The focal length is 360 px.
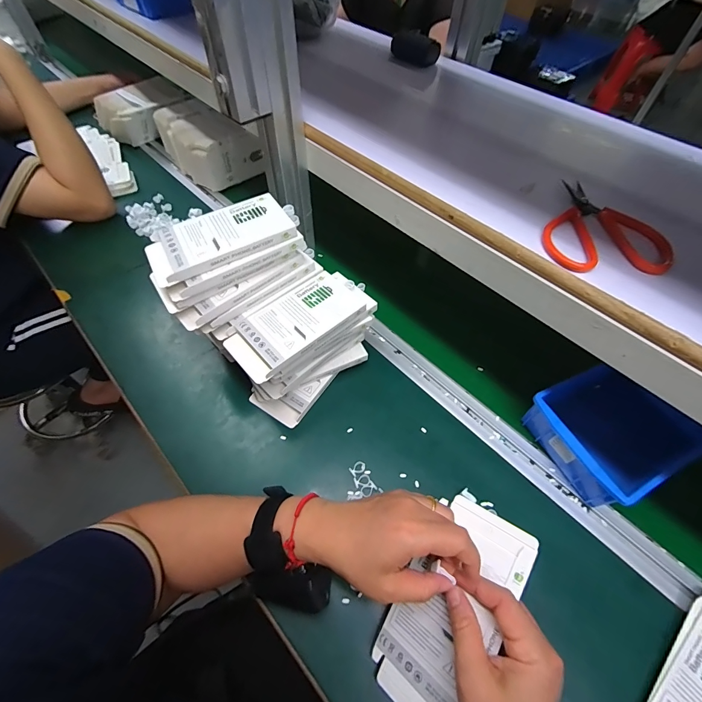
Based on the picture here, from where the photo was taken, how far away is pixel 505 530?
0.305 m

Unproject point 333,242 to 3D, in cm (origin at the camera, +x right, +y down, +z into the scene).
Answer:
(-3.1, -18.8, 61.7)

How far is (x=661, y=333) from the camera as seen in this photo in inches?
10.19

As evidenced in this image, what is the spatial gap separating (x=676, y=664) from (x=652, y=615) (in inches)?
1.44

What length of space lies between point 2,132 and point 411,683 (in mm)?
1228

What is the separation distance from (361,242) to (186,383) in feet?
1.222

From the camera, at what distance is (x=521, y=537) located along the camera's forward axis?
0.972ft

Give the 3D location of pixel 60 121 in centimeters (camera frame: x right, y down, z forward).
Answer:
(-46.2, -36.5, 56.5)

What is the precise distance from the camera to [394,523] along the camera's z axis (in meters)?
0.273

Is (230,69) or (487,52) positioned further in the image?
(487,52)

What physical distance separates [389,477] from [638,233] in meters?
0.338

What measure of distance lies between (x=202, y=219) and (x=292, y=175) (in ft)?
0.419

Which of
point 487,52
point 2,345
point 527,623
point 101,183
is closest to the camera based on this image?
point 527,623

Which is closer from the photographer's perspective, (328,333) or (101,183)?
(328,333)

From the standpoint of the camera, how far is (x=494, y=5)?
0.500 metres

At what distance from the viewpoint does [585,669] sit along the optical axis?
32.9cm

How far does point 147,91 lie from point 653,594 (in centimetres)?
117.2

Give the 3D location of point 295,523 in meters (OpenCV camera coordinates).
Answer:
(-0.046, 0.143, 0.296)

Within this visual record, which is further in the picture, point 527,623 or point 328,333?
point 328,333

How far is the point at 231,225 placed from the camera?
38.6cm

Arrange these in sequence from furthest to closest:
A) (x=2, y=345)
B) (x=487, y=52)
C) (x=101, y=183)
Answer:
(x=487, y=52) → (x=2, y=345) → (x=101, y=183)

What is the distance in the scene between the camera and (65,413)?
1.118 meters

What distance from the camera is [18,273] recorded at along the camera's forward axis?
2.150 ft
